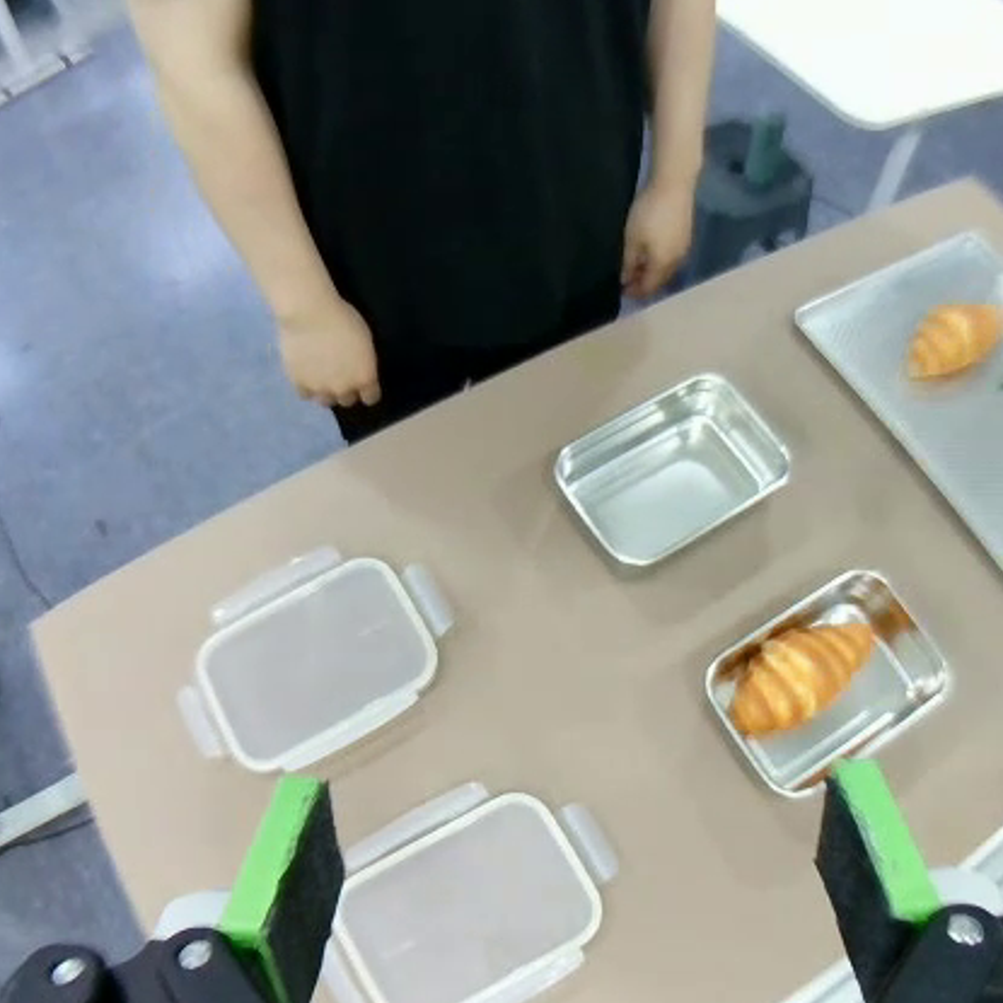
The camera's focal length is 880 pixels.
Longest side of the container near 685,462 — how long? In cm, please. roughly 18.2cm
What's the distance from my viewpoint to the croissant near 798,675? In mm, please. roughly 663mm
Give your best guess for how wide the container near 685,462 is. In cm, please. roughly 12.3cm
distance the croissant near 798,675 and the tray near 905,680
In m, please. roughly 0.117m
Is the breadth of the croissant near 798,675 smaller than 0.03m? no
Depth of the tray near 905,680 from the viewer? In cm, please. roughly 70.8cm
